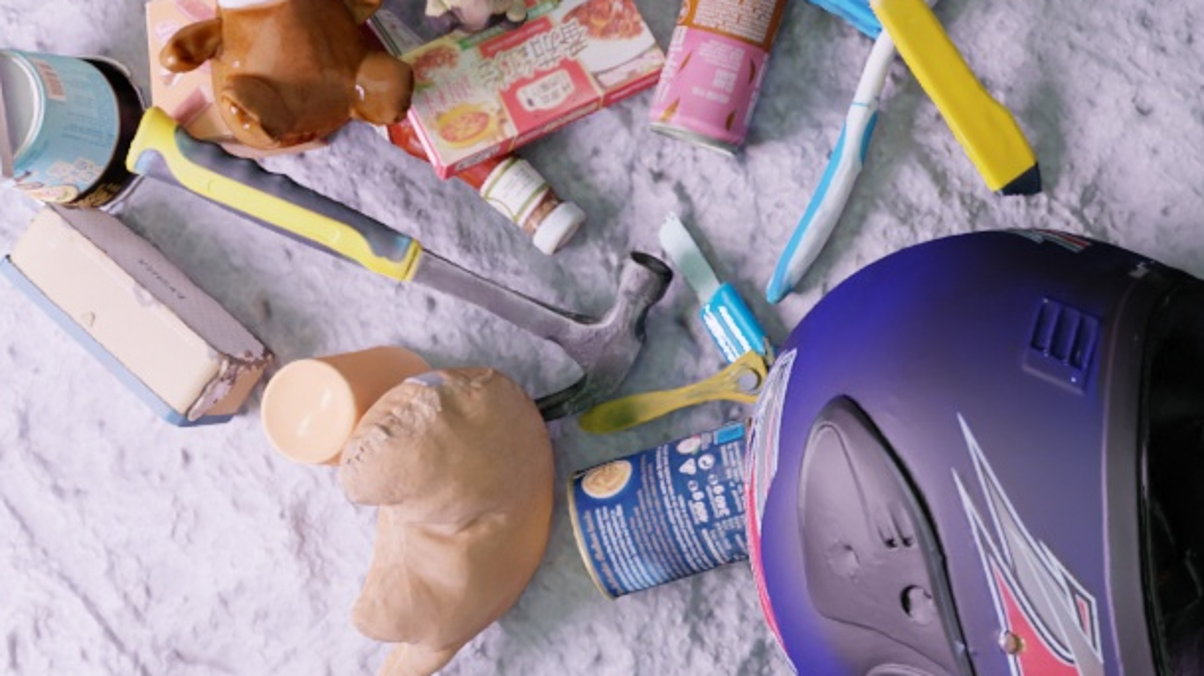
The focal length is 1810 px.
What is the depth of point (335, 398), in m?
1.03
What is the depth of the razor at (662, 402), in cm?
104.7
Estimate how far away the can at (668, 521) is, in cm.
102.1
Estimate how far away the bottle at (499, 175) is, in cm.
110.9
